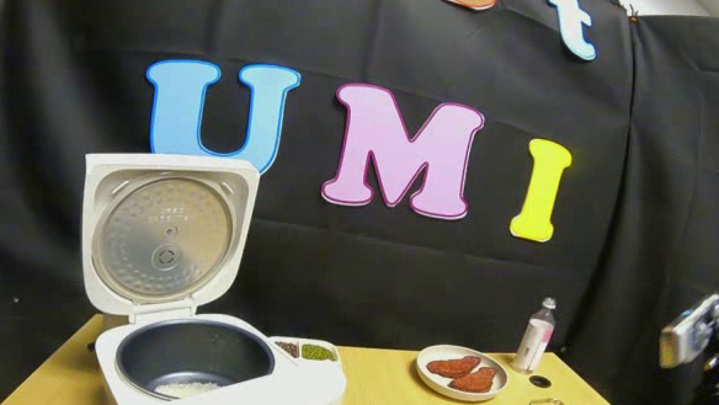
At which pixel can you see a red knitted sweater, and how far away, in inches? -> Red knitted sweater not visible
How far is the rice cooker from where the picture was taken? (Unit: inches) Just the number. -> 12.2
